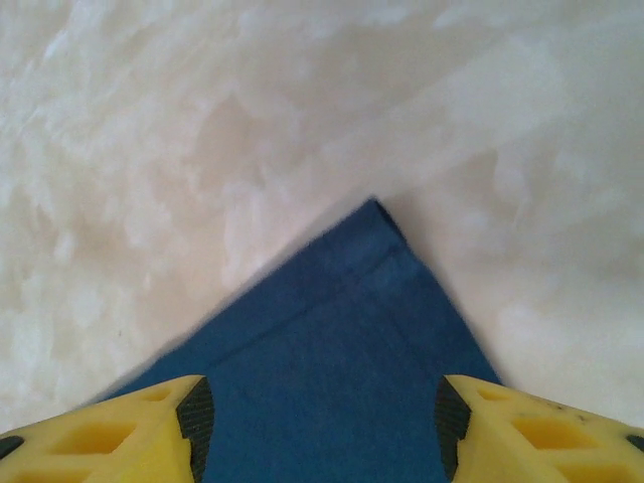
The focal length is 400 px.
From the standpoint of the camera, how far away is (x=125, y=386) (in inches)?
7.22

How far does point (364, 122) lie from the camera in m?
0.13

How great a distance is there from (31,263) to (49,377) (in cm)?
6.1

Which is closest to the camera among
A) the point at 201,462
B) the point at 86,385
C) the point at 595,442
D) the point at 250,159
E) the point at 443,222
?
the point at 595,442

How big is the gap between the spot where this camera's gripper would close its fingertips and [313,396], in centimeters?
5.6

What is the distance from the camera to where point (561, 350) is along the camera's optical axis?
4.51 inches

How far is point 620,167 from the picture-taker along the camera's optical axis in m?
0.10

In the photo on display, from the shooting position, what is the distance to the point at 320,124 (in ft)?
0.45

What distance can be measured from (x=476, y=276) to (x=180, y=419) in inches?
3.58

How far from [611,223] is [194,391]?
0.12 metres

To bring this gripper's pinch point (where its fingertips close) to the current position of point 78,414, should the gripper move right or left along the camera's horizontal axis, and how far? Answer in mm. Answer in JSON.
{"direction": "left", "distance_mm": 45}

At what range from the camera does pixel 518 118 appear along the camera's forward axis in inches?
4.46

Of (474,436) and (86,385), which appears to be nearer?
(474,436)

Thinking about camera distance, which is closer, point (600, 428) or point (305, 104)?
point (600, 428)

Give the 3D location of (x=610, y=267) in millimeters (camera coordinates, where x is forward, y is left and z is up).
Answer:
(108, -80, -6)

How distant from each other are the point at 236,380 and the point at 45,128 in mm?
152

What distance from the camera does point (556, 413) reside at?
0.230ft

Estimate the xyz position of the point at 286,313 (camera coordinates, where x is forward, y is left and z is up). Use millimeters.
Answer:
(146, 13, -25)

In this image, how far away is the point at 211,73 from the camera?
151 mm

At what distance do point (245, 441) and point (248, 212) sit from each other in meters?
0.09

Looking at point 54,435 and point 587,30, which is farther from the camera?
point 587,30

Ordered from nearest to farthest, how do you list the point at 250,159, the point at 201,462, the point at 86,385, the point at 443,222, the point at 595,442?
the point at 595,442
the point at 201,462
the point at 443,222
the point at 250,159
the point at 86,385

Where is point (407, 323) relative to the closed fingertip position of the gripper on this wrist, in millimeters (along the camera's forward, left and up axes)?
(36, -27, 10)

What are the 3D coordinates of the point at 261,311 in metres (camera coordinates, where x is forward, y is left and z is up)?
(0.150, 0.023, -0.025)

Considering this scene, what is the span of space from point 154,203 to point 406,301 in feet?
0.36

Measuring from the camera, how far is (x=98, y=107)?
174mm

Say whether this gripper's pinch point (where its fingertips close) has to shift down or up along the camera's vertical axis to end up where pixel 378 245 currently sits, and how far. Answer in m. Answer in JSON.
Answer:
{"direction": "up", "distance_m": 0.036}
